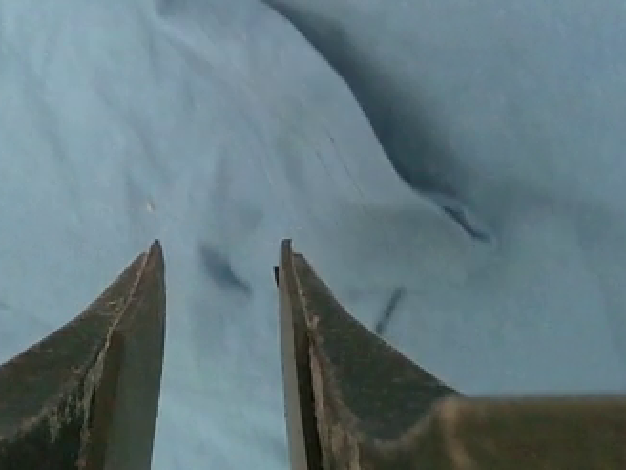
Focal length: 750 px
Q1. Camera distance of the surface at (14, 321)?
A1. The surface at (14, 321) sits about 275 millimeters away.

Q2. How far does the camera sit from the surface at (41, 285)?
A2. Approximately 266 millimeters.

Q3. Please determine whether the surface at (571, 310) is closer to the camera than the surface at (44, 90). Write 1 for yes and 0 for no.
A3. 1

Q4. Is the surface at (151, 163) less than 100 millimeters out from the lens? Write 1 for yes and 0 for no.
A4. 0

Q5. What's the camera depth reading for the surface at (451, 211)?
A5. 202 millimeters.

